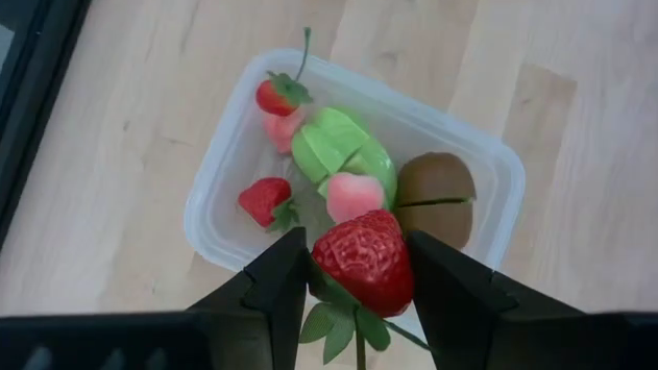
range to the spot at (554, 282) (millimeters) = 250
lens-to-spot at (346, 303) distance (millimeters) = 92
camera-to-spot at (241, 165) distance (millimeters) = 224
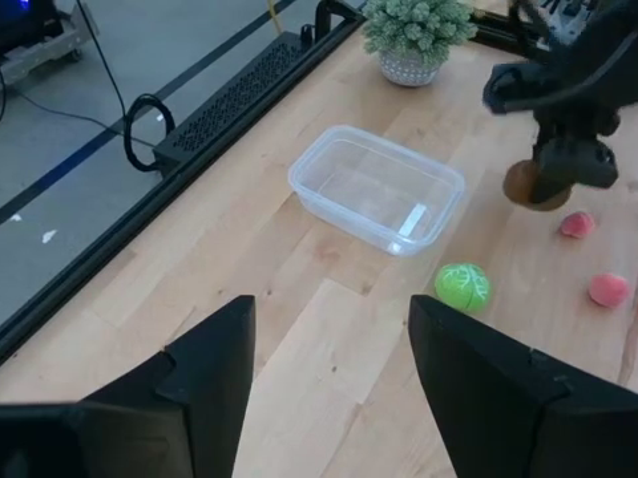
range to the spot at (181, 379) (millimeters) = 63
lens-to-spot at (110, 247) distance (millimeters) = 450
camera-to-spot at (342, 291) distance (millimeters) = 442
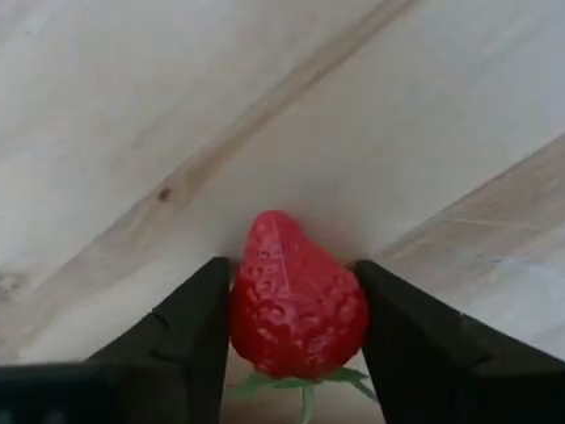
range to the spot at (346, 293) (millimeters) = 86
lens-to-spot at (109, 357) distance (millimeters) = 59
camera-to-spot at (351, 390) distance (millimeters) = 119
